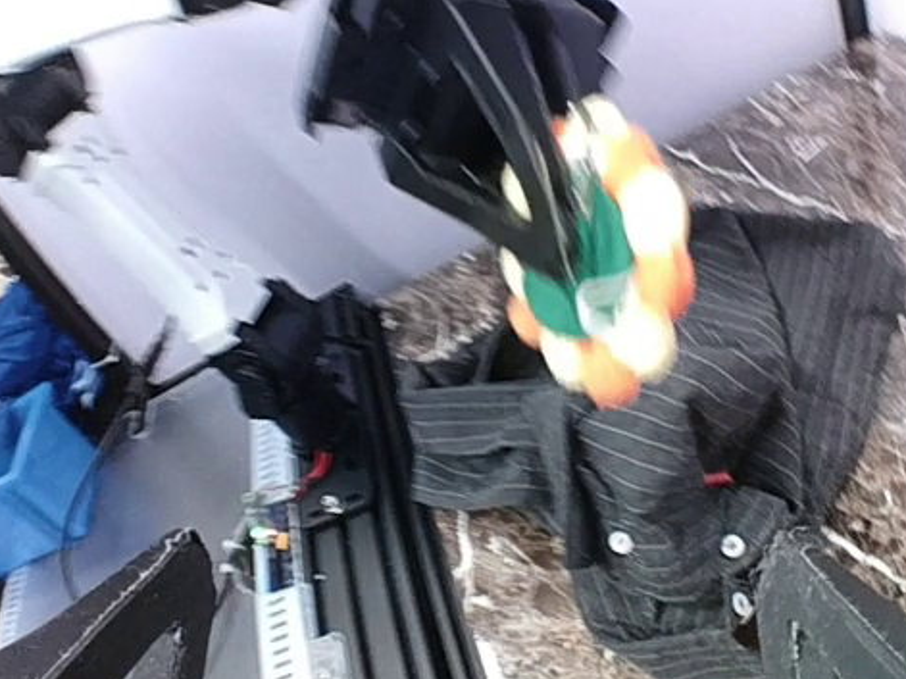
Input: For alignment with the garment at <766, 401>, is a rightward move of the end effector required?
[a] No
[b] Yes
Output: b
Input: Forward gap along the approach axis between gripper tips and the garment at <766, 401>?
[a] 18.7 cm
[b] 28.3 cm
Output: a
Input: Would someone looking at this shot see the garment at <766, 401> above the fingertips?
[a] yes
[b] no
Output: a
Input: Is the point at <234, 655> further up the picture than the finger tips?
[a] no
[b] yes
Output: a
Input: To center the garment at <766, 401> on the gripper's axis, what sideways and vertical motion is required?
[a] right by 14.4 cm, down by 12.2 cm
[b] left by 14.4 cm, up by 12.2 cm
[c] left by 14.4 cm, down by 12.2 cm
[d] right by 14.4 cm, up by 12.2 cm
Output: a
